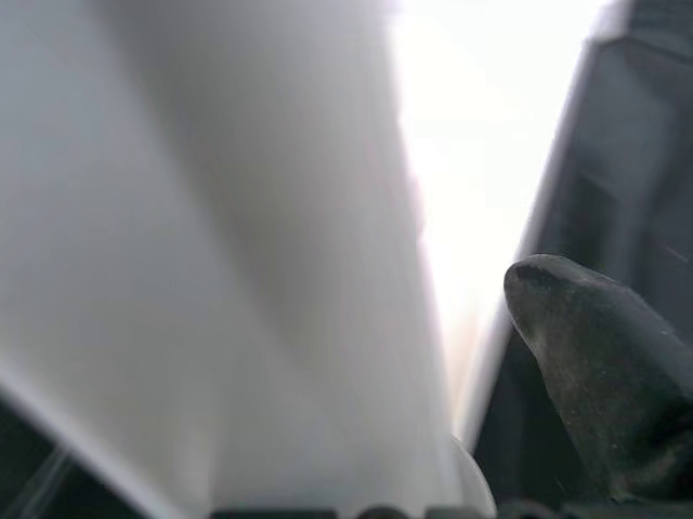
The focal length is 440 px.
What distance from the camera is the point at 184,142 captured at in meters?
0.152

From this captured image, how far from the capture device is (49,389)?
0.587 feet

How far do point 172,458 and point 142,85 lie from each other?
0.426ft

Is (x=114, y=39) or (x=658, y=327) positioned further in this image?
(x=114, y=39)

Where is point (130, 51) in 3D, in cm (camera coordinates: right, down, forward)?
(-8.3, -7.7, 16.6)

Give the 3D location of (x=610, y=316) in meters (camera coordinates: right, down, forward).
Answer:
(0.045, 0.011, 0.075)

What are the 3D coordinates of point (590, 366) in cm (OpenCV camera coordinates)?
(4.2, 1.9, 7.4)

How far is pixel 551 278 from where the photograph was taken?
87 millimetres

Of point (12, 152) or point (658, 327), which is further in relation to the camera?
point (12, 152)

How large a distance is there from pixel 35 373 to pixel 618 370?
20.3 centimetres

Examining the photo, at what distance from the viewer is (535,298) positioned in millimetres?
89

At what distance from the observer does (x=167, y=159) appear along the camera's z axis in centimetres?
15.5

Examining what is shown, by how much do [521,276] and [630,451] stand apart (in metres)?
0.037

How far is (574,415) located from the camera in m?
0.076

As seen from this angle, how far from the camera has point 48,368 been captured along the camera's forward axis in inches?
7.03

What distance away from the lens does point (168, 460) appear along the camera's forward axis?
148mm

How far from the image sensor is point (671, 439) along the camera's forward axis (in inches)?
2.45

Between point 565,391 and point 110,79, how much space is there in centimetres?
17.3

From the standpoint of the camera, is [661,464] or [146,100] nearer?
[661,464]
